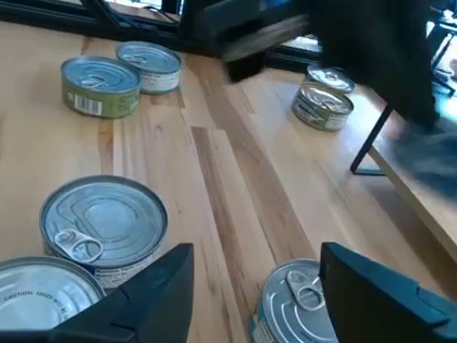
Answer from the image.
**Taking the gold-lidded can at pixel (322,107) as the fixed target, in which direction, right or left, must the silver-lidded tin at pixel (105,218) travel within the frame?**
Right.

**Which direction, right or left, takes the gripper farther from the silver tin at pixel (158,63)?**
Right.

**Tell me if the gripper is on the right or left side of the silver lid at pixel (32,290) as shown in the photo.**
Right.

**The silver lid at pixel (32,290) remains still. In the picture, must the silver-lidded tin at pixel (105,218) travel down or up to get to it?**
Down.

